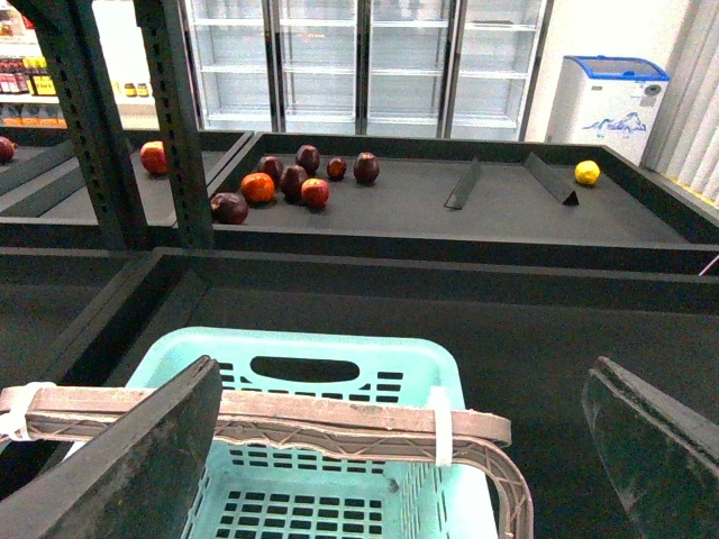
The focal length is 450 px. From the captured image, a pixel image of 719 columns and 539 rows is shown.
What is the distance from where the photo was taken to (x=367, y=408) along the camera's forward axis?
223mm

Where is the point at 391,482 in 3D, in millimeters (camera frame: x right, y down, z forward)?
(36, 232, 500)

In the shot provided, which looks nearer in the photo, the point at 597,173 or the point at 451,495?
the point at 451,495

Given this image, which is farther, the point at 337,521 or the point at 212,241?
the point at 212,241

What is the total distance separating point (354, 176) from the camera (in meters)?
1.433

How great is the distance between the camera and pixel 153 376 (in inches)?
16.31

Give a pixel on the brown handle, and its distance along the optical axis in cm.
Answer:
(336, 414), 22.0 cm

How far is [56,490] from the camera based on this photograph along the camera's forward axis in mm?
61

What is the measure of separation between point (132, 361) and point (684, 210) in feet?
4.142

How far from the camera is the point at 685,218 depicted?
109.5 centimetres

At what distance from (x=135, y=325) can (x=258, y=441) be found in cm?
58.5

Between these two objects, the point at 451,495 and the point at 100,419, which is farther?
the point at 451,495

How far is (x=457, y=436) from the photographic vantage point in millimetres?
217

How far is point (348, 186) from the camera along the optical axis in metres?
1.352

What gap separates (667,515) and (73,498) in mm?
95

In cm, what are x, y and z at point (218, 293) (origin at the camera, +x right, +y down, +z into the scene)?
(-26.2, 3.5, 83.7)

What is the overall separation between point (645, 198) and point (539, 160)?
335 mm

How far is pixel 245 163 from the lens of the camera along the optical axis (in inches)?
54.12
